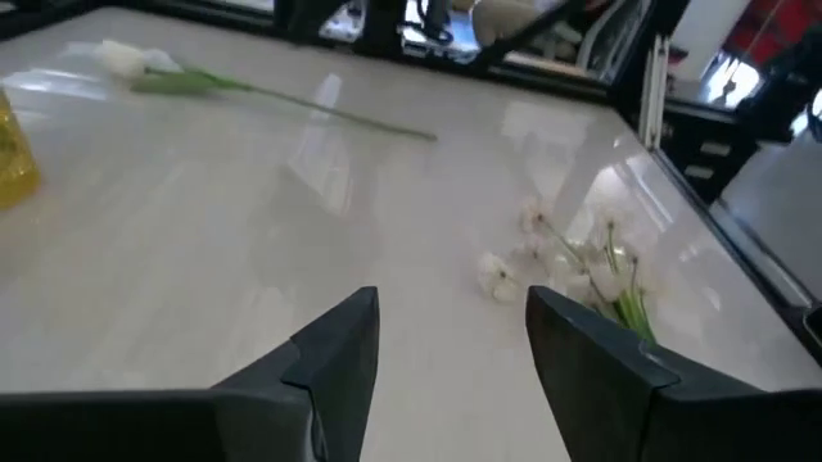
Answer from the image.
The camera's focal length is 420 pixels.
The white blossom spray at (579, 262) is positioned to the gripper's right.
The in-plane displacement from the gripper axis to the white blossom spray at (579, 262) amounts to 11 centimeters right and 7 centimeters down.
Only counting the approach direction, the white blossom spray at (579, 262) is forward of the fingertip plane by 18 centimeters.
